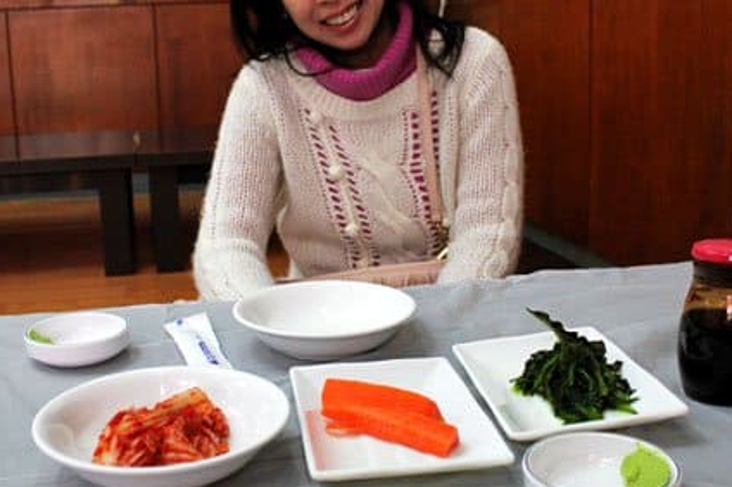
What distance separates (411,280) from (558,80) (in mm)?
1573

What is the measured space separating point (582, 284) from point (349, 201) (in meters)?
0.50

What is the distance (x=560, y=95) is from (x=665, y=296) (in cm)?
183

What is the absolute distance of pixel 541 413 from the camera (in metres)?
0.73

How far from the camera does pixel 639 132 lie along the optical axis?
229 centimetres

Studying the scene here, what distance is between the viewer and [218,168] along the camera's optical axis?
1.41m

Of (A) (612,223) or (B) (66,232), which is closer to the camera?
(A) (612,223)

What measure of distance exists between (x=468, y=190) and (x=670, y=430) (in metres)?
0.80

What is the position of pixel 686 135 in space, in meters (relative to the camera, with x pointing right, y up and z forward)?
(0.74, 0.25, 2.07)

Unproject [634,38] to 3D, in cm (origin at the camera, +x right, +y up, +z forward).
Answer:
(69, 52, 228)

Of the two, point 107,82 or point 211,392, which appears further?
point 107,82

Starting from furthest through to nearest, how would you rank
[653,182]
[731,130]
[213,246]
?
[653,182] > [731,130] > [213,246]

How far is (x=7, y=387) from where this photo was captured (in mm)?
805

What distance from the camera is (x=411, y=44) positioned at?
145 cm

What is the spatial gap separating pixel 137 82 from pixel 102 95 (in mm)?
170

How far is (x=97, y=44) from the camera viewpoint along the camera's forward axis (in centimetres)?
402

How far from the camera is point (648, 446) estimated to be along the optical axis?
2.05ft

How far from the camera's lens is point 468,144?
1460 millimetres

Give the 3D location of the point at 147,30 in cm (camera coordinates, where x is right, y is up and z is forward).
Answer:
(-99, 97, 404)

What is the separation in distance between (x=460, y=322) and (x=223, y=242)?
1.64 ft

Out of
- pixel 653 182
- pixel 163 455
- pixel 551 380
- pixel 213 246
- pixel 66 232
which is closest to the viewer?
pixel 163 455

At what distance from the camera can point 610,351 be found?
2.74 ft

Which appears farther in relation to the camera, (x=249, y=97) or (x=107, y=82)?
(x=107, y=82)
